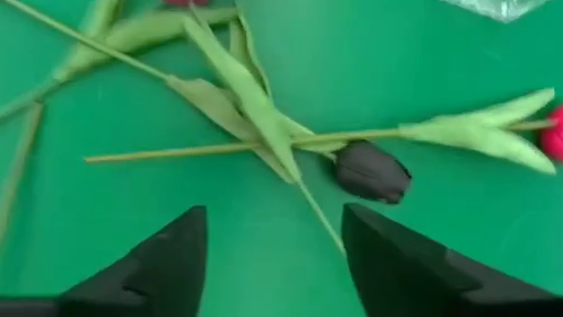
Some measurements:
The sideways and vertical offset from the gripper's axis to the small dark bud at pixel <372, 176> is 0.071 metres right and 0.027 metres down.
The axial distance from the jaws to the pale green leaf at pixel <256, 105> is 0.116 metres.
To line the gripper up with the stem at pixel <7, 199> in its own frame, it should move 0.162 metres left and 0.049 metres down.
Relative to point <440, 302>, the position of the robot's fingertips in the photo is higher.
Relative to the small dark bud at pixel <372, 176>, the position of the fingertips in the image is lower.
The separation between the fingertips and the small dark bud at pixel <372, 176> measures 0.127 metres.
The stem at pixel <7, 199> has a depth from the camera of 0.234 metres.
